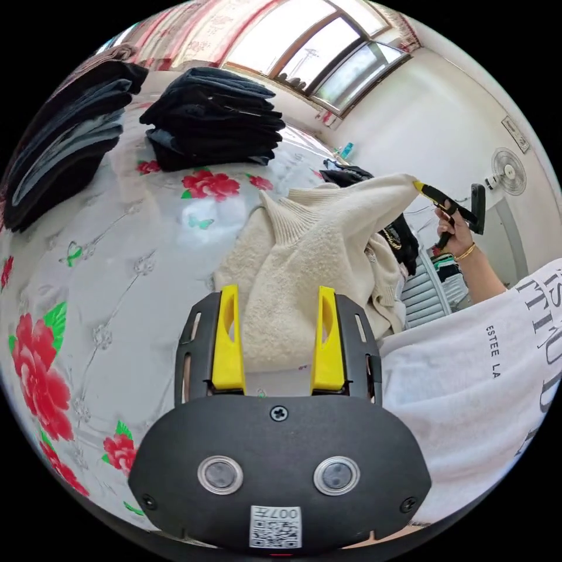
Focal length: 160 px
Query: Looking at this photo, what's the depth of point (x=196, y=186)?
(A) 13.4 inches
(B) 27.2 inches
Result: A
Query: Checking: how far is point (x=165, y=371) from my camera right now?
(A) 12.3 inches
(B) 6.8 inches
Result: B
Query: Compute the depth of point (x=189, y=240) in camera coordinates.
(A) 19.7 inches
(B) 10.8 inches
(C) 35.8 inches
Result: B
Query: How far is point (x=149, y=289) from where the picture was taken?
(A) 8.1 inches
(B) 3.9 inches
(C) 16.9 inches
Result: A
